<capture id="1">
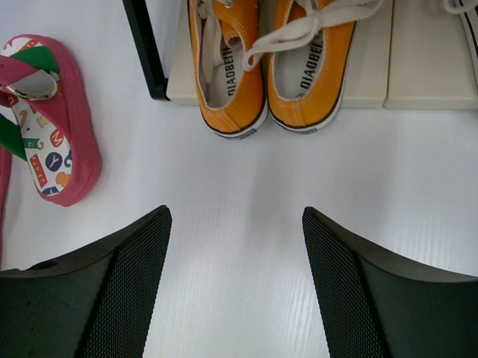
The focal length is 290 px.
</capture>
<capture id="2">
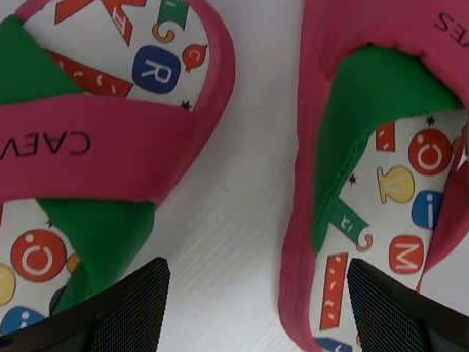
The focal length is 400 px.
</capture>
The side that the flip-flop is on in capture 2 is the right.
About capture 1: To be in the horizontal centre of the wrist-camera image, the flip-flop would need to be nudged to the right.
